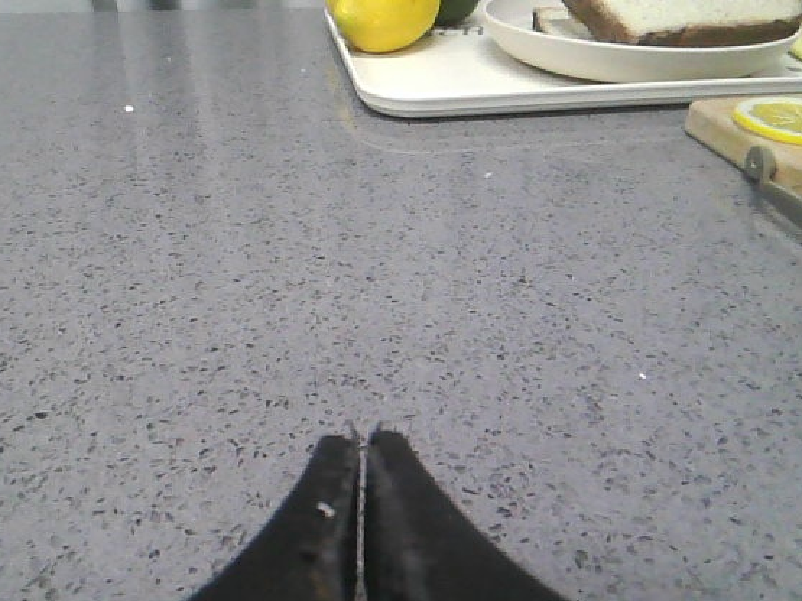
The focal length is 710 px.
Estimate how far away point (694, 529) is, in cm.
16.2
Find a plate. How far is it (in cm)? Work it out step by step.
Location: (596, 61)
Edge pixels: (486, 31), (770, 65)
Size in pixels = √((770 − 486)² + (65 − 31)²) = 286 px
Real size ≈ 16.9 cm
Distance = focal length × real size ÷ size in pixels = 710 × 16.9 ÷ 286 = 42.0 cm
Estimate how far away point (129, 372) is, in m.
0.211
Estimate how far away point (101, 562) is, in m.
0.156
